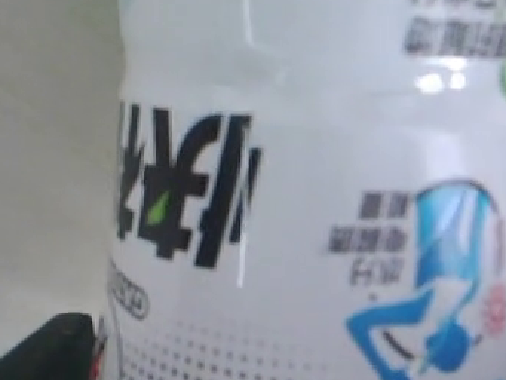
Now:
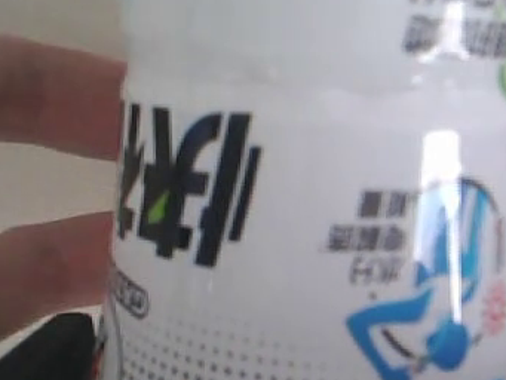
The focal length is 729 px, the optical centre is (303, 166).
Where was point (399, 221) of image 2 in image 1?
moved
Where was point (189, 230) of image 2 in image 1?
moved
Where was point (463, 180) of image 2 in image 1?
moved
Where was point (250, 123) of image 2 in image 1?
moved
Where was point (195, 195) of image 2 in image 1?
moved
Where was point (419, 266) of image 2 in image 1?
moved
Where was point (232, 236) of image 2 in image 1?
moved
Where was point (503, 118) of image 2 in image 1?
moved
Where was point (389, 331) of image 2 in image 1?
moved
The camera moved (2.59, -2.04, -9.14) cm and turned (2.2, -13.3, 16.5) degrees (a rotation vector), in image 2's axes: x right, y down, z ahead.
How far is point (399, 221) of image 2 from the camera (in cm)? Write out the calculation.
Match in image 1: it moved, so can't triangulate
Depth by eye ≈ 7.8 cm
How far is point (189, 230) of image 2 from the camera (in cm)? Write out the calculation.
Match in image 1: it moved, so can't triangulate
Depth by eye ≈ 8.0 cm
